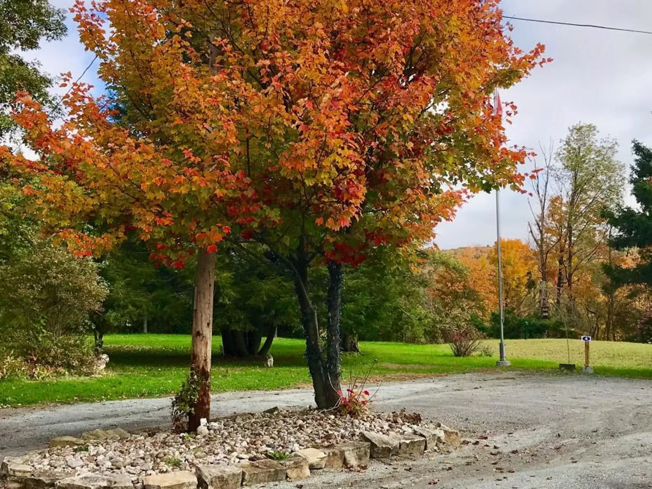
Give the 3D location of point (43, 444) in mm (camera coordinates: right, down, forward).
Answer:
(-3501, 2461, 8587)

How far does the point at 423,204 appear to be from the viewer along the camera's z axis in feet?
26.1

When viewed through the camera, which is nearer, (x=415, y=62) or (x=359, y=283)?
(x=415, y=62)

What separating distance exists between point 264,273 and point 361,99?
14.8 meters

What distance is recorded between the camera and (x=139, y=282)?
21263 millimetres

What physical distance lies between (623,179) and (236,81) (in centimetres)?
3488

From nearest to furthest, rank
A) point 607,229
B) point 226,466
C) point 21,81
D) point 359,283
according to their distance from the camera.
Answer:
point 226,466
point 21,81
point 359,283
point 607,229

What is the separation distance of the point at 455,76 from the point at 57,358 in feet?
42.8

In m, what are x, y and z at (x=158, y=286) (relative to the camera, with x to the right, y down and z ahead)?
(-5.28, 1.31, 21.42)

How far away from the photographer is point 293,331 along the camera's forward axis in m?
27.9

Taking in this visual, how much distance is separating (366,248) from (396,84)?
2181 mm

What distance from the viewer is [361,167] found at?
7.70m

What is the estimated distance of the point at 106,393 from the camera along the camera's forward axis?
45.5 ft

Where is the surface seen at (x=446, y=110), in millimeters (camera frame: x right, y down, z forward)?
(1523, -1692, 8308)

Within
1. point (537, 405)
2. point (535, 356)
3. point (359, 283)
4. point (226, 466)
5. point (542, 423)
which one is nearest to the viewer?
point (226, 466)

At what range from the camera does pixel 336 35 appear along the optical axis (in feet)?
27.1

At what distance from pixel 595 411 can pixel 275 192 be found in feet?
25.9

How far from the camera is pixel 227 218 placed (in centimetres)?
755

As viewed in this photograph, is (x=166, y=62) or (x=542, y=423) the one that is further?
(x=542, y=423)

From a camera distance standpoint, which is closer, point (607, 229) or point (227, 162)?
point (227, 162)

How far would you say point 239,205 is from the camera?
7296mm

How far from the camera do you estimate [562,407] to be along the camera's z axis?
12787 mm

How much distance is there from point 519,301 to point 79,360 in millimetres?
33725
